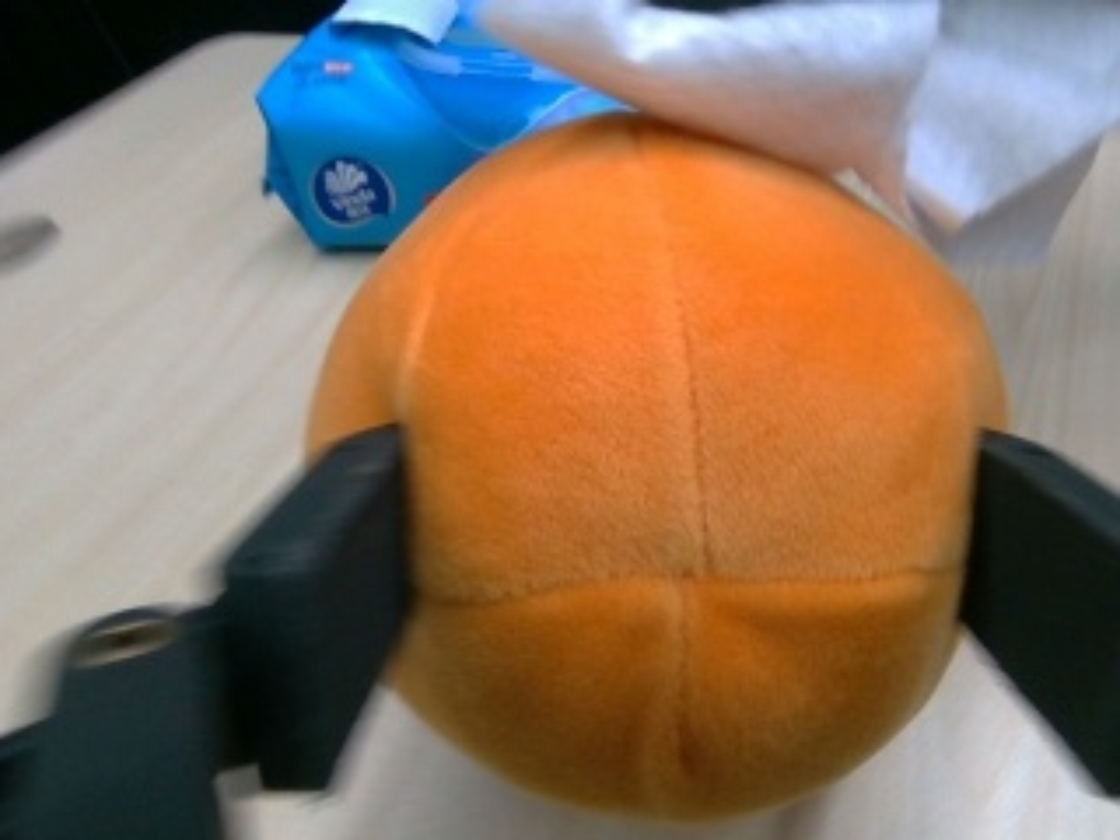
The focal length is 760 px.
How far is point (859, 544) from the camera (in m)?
0.076
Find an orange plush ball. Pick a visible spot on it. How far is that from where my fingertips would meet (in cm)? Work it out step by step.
Where the fingertips would meet: at (677, 470), depth ~ 11.4 cm
Orange plush ball: at (670, 358), depth ~ 7.7 cm
Forward = object depth - fingertip depth = 7.7 - 11.4 = -3.7 cm
Right of the fingertips ~ -0.4 cm
Down from the fingertips ~ -1.4 cm
Straight-line distance = sqrt(forward**2 + right**2 + down**2) = sqrt((-3.7)**2 + (-0.4)**2 + (-1.4)**2) = 4.0 cm
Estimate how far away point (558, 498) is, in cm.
7.6
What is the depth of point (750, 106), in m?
0.096
